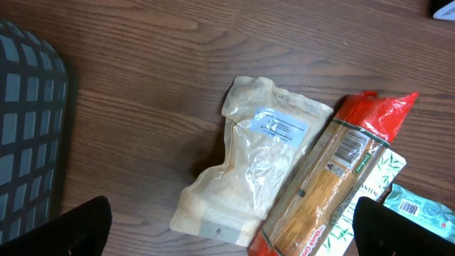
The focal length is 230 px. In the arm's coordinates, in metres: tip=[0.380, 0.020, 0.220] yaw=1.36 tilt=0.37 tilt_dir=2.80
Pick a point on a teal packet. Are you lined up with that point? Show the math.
Teal packet: at (424, 210)
Going straight down, the gripper lands at: (219, 138)
Gap right in the image ≈ 0.297 m
Gap up in the image ≈ -0.103 m
Image right, in the arm's axes = (cos(yaw), sin(yaw)) = (cos(1.36), sin(1.36)) = (0.209, 0.978)
Image up, in the arm's axes = (-sin(yaw), cos(yaw)) = (-0.978, 0.209)
Move = gap right × image right + gap up × image up = 0.297 × (0.209, 0.978) + (-0.103) × (-0.978, 0.209) = (0.163, 0.269) m
Target = tip + move = (0.380, 0.020) + (0.163, 0.269) = (0.543, 0.289) m
Distance to move = √(0.163² + 0.269²) = 0.315 m
Lined up (within 0.02 m)? 0.315 ≥ 0.02, so no
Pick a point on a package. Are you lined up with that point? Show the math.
Package: at (275, 119)
Going straight down, the gripper lands at: (219, 138)
Gap right in the image ≈ 0.069 m
Gap up in the image ≈ 0.028 m
Image right, in the arm's axes = (cos(yaw), sin(yaw)) = (cos(1.36), sin(1.36)) = (0.209, 0.978)
Image up, in the arm's axes = (-sin(yaw), cos(yaw)) = (-0.978, 0.209)
Move = gap right × image right + gap up × image up = 0.069 × (0.209, 0.978) + 0.028 × (-0.978, 0.209) = (-0.013, 0.073) m
Target = tip + move = (0.380, 0.020) + (-0.013, 0.073) = (0.367, 0.093) m
Distance to move = √((-0.013)² + 0.073²) = 0.074 m
Lined up (within 0.02 m)? 0.074 ≥ 0.02, so no
